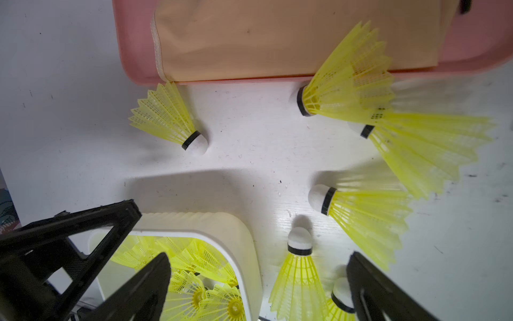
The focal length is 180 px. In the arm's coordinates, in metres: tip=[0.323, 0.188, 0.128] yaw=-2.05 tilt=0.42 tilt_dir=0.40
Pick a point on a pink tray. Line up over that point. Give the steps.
Pink tray: pixel (133, 55)
Where the gripper would land: (291, 186)
Gap right in the picture ≈ -0.208 m
Gap up in the picture ≈ 0.145 m
Picture right, in the arm's axes = (cos(yaw), sin(yaw)) = (cos(-2.05), sin(-2.05)) = (-0.461, -0.887)
Picture up, in the arm's axes = (-sin(yaw), cos(yaw)) = (0.887, -0.461)
Move = gap right · picture right + gap up · picture up = -0.208 · (-0.461, -0.887) + 0.145 · (0.887, -0.461) = (0.225, 0.118) m
Goal = tip + move = (0.323, 0.188) + (0.225, 0.118) = (0.548, 0.306) m
Distance to move = √(0.225² + 0.118²) = 0.254 m
Lined up before moving (within 0.02 m)? 0.254 ≥ 0.02, so no
